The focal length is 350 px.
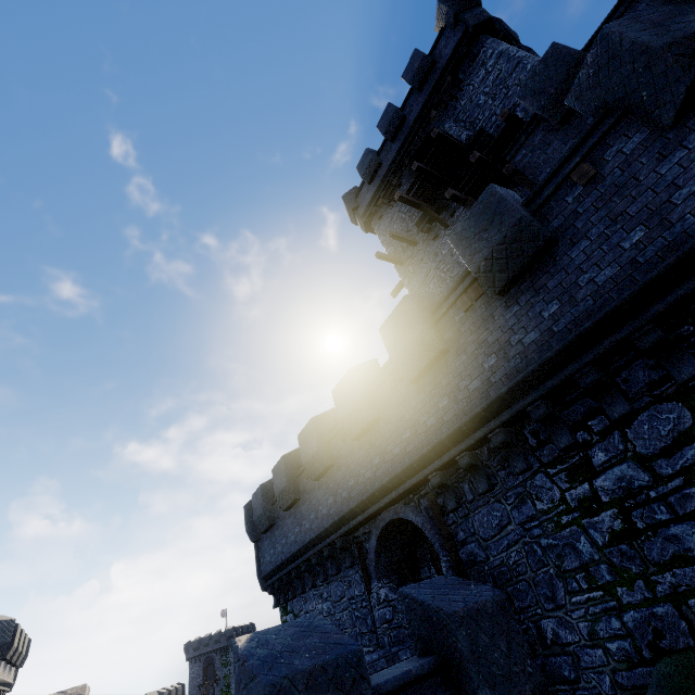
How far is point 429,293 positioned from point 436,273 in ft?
22.8

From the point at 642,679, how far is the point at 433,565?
9563 mm

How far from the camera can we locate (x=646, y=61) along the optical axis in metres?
4.86

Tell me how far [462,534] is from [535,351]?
4383 mm

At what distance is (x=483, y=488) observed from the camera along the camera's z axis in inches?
281

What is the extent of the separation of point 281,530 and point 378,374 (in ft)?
29.6

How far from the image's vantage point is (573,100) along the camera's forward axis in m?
6.31

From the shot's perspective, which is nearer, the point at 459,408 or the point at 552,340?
the point at 552,340

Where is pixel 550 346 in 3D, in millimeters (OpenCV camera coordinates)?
(3513, -9, 6027)

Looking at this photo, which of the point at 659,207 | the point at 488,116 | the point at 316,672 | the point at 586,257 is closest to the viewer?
the point at 316,672

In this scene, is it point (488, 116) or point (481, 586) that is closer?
point (481, 586)

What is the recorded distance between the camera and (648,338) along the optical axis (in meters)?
4.98

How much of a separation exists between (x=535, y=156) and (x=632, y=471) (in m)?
8.56

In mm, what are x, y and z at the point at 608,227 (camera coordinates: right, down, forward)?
(4110, -1888, 5469)

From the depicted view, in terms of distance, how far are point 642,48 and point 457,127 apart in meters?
12.0

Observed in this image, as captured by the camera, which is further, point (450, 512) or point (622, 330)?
point (450, 512)

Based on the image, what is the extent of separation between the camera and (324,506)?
39.1ft

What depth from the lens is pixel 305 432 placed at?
12641mm

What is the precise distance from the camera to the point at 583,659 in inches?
216

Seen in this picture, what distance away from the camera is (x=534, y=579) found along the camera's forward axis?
6.24 meters

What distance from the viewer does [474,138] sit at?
14.2 metres

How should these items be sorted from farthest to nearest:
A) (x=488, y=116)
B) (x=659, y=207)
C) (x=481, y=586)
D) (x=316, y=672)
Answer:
(x=488, y=116) > (x=481, y=586) > (x=659, y=207) > (x=316, y=672)

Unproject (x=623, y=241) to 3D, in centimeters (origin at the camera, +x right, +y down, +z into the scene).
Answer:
(419, -161, 527)
